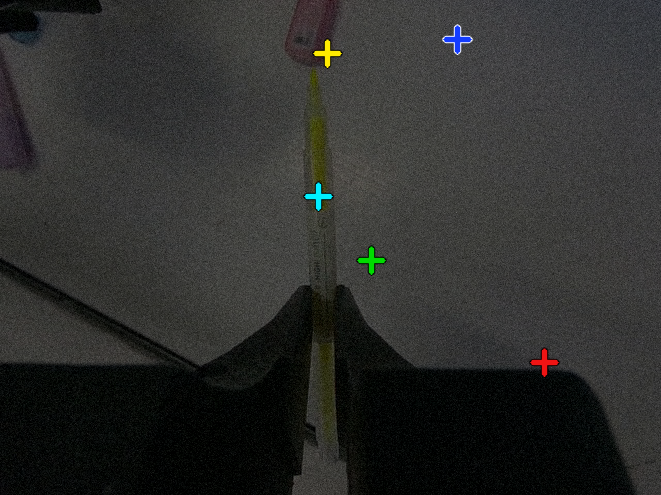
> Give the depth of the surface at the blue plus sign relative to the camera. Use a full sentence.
From the lens, the surface at the blue plus sign is about 269 millimetres away.
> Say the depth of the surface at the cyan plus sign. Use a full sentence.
In camera coordinates, the surface at the cyan plus sign has a depth of 139 millimetres.
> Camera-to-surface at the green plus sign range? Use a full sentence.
From the viewpoint of this photo, the surface at the green plus sign is 284 millimetres away.
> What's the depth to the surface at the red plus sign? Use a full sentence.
The distance from the camera to the surface at the red plus sign comes out to 263 millimetres.
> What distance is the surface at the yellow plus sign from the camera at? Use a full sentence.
In camera coordinates, the surface at the yellow plus sign has a depth of 286 millimetres.
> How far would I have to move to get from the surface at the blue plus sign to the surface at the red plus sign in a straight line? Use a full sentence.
Taking depth into account, the surface at the blue plus sign and the surface at the red plus sign are 222 millimetres apart.
